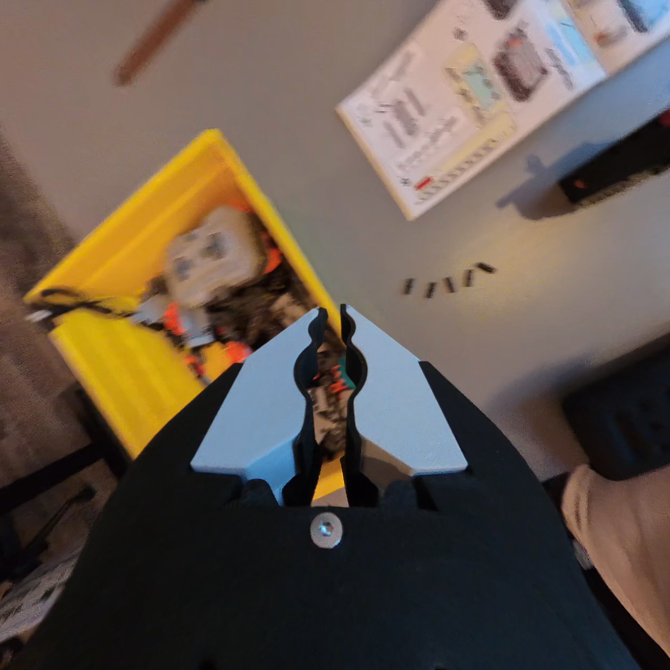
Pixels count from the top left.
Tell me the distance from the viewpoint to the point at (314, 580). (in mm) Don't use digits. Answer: forty-four millimetres
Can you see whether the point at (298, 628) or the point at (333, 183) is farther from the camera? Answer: the point at (333, 183)
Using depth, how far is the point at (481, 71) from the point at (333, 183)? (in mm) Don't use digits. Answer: one hundred forty-eight millimetres
